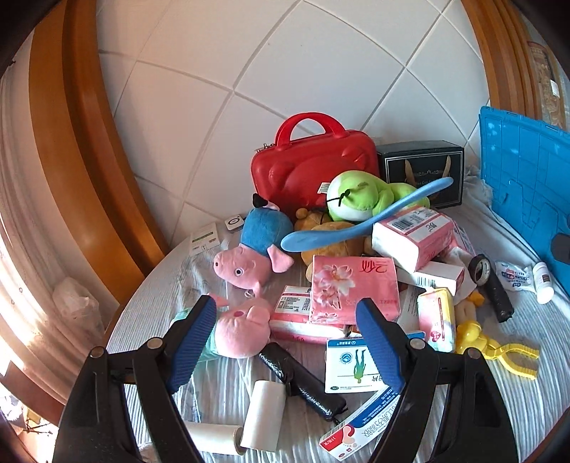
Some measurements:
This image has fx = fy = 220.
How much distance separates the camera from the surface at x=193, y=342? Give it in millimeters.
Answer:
83
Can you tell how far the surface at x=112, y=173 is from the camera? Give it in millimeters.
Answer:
541
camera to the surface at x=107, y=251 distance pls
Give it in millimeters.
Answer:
654
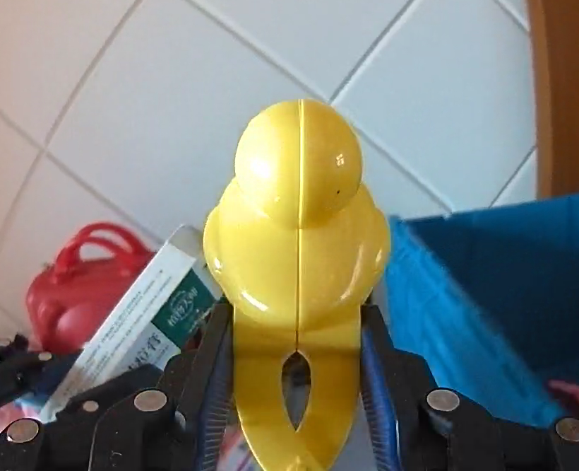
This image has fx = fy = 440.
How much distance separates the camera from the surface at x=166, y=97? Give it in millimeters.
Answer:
772
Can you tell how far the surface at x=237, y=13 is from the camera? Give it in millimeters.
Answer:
730
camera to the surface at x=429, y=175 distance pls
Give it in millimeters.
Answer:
850
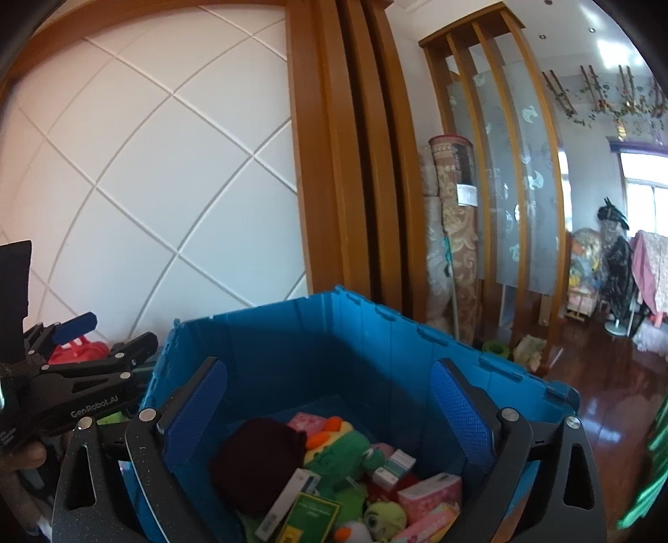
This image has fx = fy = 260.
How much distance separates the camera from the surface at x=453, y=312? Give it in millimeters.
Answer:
1067
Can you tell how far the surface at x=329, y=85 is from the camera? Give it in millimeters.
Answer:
698
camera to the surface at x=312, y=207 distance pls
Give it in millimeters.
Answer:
797
